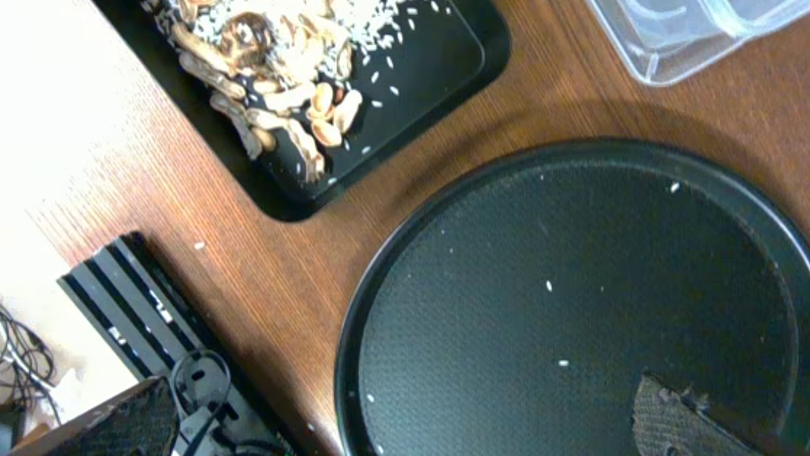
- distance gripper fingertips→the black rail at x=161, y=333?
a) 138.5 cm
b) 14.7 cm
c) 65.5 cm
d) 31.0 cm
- d)
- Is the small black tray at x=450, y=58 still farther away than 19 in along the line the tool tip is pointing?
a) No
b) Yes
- a)
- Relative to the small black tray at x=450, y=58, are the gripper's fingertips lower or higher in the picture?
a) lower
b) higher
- a)
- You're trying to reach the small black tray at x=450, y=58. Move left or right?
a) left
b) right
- b)
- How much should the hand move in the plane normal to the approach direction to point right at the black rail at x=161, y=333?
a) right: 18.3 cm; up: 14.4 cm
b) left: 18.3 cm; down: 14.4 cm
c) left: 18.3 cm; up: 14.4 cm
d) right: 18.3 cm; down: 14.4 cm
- b)
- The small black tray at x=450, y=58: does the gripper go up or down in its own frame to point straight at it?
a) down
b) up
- b)
